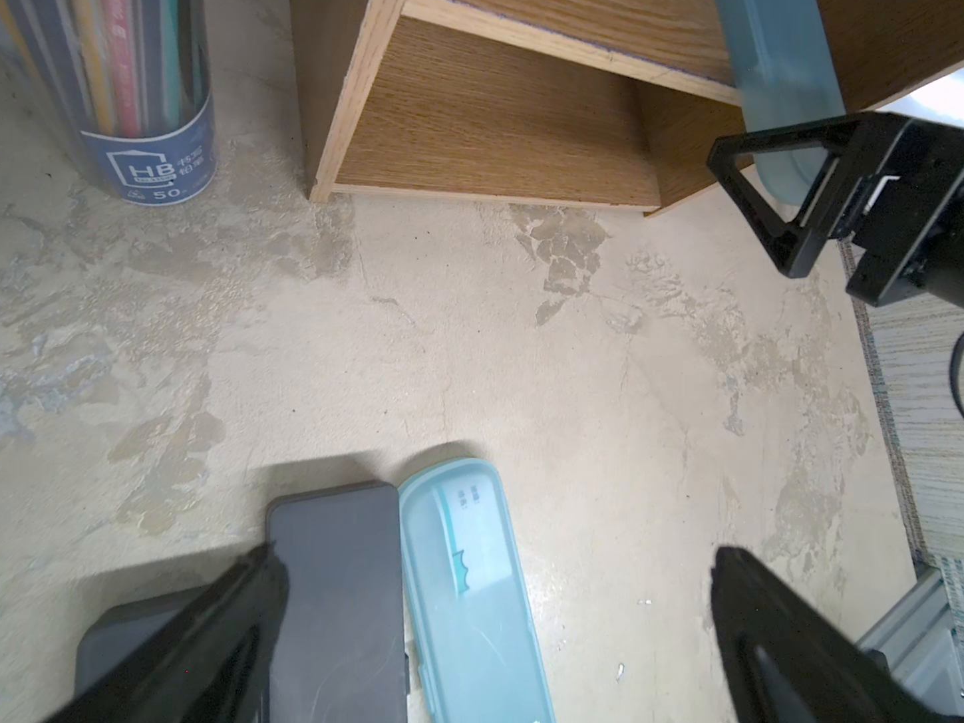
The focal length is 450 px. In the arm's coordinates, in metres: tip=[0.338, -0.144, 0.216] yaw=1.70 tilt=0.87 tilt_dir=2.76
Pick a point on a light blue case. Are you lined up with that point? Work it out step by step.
Light blue case: pixel (770, 32)
Where the gripper would land if lowered vertically: (341, 495)
Offset right in the picture ≈ 0.157 m
Offset up in the picture ≈ 0.212 m
Picture right, in the arm's axes = (cos(yaw), sin(yaw)) = (cos(1.70), sin(1.70)) = (-0.129, 0.992)
Picture up, in the arm's axes = (-sin(yaw), cos(yaw)) = (-0.992, -0.129)
Move = offset right × picture right + offset up × picture up = 0.157 × (-0.129, 0.992) + 0.212 × (-0.992, -0.129) = (-0.231, 0.128) m
New position = tip + move = (0.338, -0.144) + (-0.231, 0.128) = (0.107, -0.016) m
Distance to move = √((-0.231)² + 0.128²) = 0.264 m
Lined up (within 0.02 m)? 0.264 ≥ 0.02, so no
